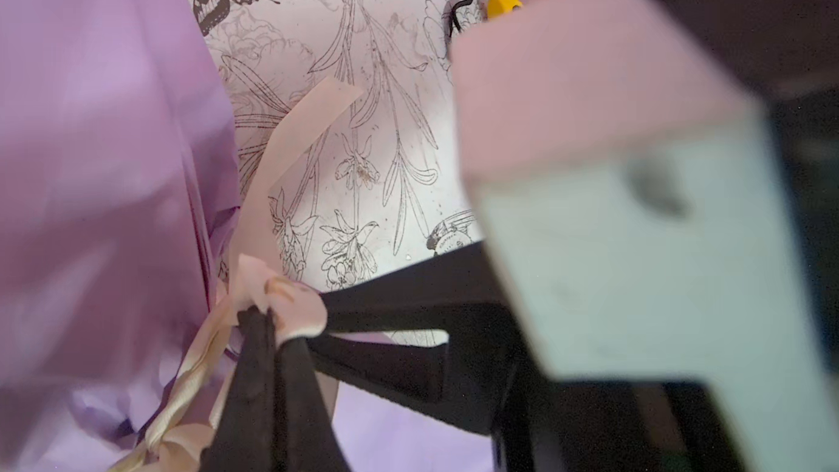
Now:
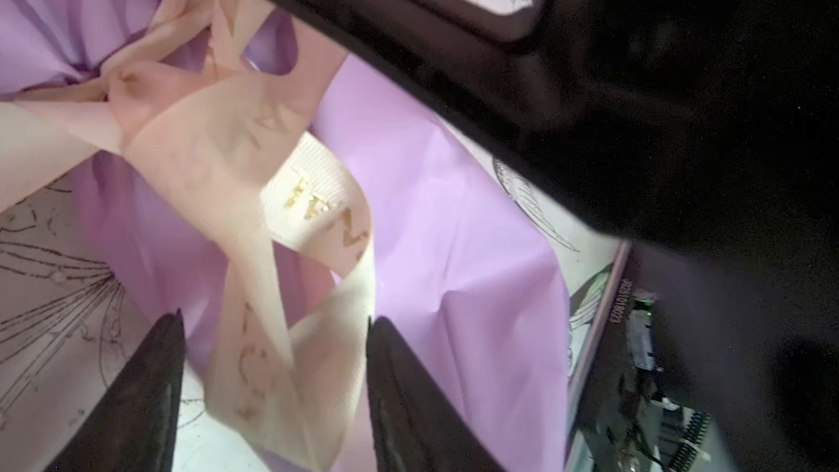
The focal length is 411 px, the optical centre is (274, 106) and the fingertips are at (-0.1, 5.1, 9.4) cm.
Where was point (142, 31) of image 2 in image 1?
[171, 383]
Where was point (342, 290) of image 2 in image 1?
out of view
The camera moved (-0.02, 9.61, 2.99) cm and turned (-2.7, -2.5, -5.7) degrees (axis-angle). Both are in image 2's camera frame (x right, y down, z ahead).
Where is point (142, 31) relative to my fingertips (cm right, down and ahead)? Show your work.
Same point in image 1: (171, 383)
Lens distortion: small
Without the rotation = (171, 383) rotated by (2.7, 2.5, 5.7) degrees = (168, 343)
Disparity in y = 343 - 31 = 312 px
Pixels from centre = 343 - 106 = 237 px
Depth = (focal length × move down - pixels from centre × move ahead) / disparity = (411 × 9.61 - 237 × 2.99) / 312 = (3949.71 - 708.63) / 312 = 3241.08 / 312 = 10.4 cm
Right of the camera = (x - centre x) × depth / focal length = (142 - 274) × 10.4 / 411 = -3.3 cm
Down from the camera = (y - centre y) × depth / focal length = (31 - 106) × 10.4 / 411 = -1.9 cm
From the fingertips = (right, down, depth) - fingertips = (-3.3, -1.9, 10.4) - (-0.1, 5.1, 9.4) = (-3.2, -7.0, 1.0) cm
Between the fingers? no
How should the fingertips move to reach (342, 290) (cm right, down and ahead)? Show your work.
Same point in image 1: out of view, so can't triangulate
Depth by eye ≈ 9.8 cm
Right of the camera ≈ 1.7 cm
Down from the camera ≈ 4.1 cm
From the fingertips = (right, down, depth) - fingertips = (1.7, 4.1, 9.8) - (-0.1, 5.1, 9.4) = (1.8, -1.0, 0.4) cm
Between the fingers? maybe
